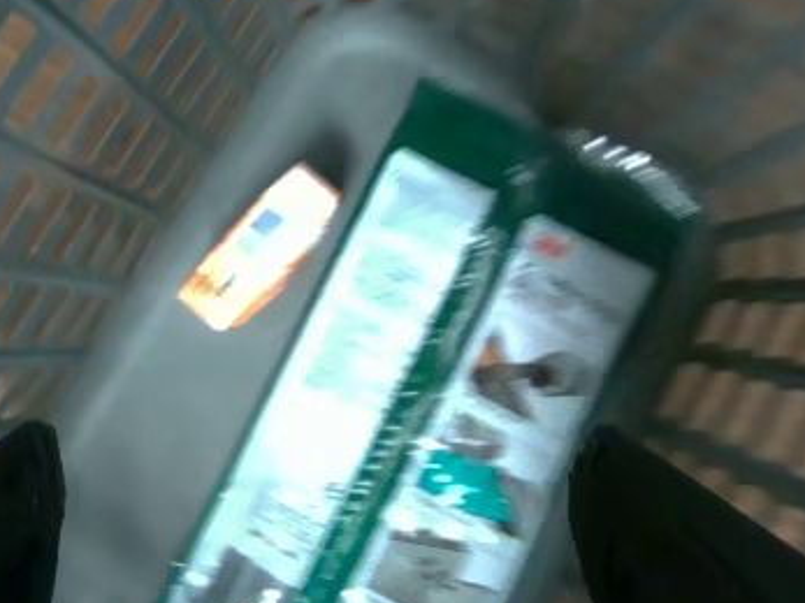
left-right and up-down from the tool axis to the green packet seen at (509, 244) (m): right by 0.089; down by 0.097
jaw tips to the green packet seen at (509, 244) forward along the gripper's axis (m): 0.226
